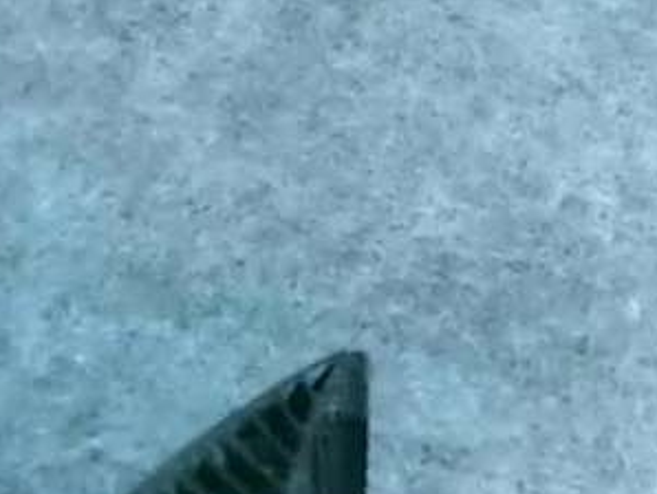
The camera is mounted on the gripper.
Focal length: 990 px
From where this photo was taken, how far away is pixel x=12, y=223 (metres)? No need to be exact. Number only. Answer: 0.16
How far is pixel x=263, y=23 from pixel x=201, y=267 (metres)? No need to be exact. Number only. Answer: 0.05
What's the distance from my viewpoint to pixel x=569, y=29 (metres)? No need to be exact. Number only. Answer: 0.18
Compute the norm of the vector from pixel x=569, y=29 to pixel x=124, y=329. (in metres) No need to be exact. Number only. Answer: 0.09
